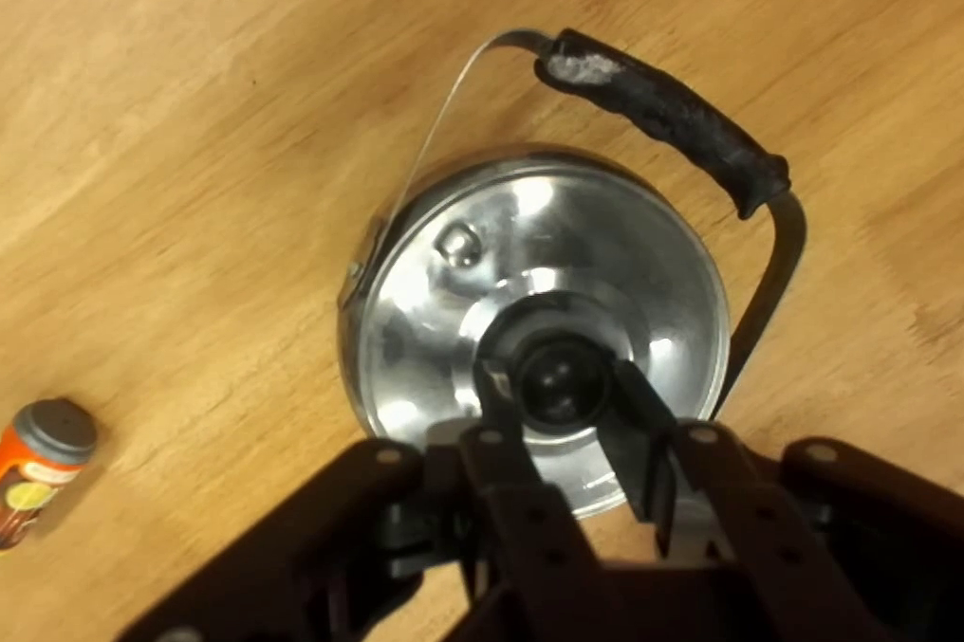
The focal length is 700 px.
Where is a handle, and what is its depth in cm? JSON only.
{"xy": [583, 68], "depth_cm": 17.7}
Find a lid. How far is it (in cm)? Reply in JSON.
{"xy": [540, 248], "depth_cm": 16.9}
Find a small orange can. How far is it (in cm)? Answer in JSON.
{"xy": [43, 449], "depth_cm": 23.4}
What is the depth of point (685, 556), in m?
0.118
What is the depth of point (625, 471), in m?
0.158
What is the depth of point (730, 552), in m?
0.094
